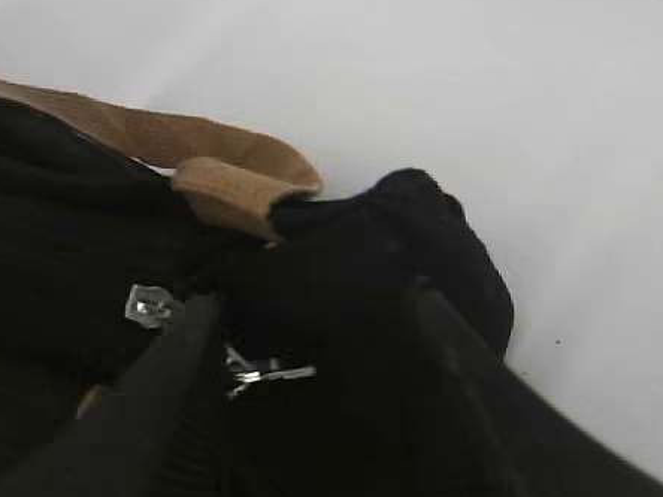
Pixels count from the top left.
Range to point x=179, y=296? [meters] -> Roughly 0.15m from the viewpoint.
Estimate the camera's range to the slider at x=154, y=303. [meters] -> Looks like 0.15m.
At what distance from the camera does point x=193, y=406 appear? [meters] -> Around 0.09m.
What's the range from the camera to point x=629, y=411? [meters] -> Its depth is about 0.31m.
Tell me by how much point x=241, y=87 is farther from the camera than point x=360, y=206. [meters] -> About 0.24m.
